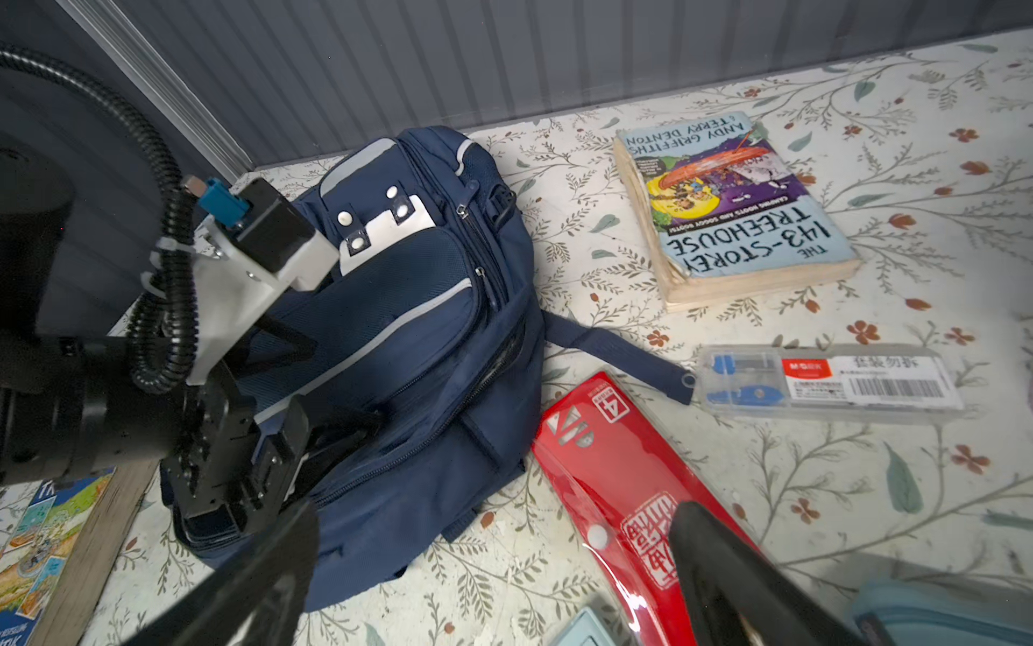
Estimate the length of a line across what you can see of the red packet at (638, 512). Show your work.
Actual size ≈ 7.6 cm
Edge pixels: (592, 551), (690, 470)
Size in pixels = √((690 − 592)² + (551 − 470)²) = 127 px
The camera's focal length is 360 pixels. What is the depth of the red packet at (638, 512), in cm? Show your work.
Depth = focal length × actual size ÷ size in pixels = 360 × 7.6 ÷ 127 = 21.5 cm
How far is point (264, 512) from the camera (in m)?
0.183
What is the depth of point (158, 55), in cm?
61.5
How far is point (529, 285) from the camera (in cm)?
27.5
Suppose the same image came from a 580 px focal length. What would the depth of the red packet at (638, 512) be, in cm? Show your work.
Depth = focal length × actual size ÷ size in pixels = 580 × 7.6 ÷ 127 = 34.7 cm
